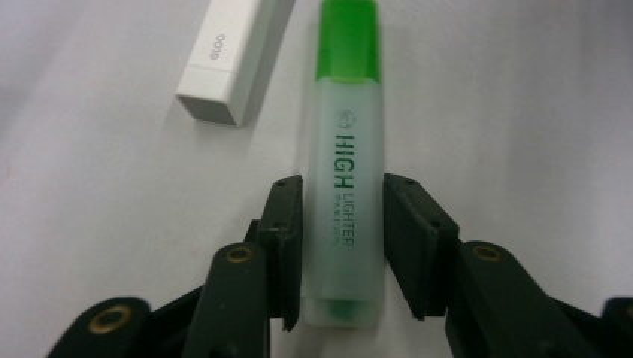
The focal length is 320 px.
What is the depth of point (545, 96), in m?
0.130
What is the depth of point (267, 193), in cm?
11.6
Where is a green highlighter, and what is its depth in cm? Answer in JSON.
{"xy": [345, 172], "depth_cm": 9.0}
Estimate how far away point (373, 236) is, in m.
0.085
